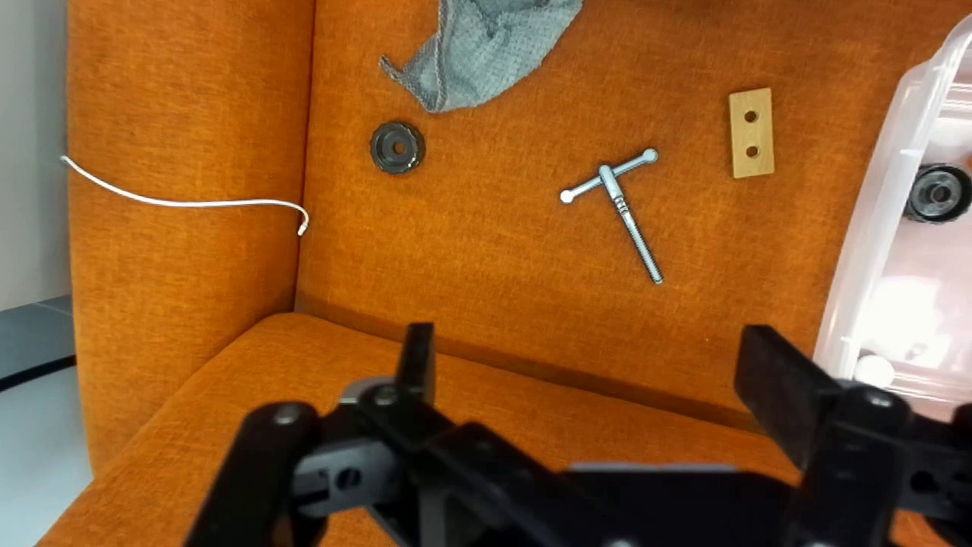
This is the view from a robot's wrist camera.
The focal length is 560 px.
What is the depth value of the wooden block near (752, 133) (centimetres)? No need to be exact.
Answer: roughly 58 centimetres
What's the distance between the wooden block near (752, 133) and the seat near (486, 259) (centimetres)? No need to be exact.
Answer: roughly 33 centimetres
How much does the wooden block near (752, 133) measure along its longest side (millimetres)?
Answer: roughly 88 millimetres
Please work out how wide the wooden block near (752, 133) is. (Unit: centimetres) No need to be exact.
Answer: roughly 4 centimetres
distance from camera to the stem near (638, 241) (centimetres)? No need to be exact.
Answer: roughly 64 centimetres
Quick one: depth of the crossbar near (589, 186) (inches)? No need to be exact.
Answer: roughly 25 inches
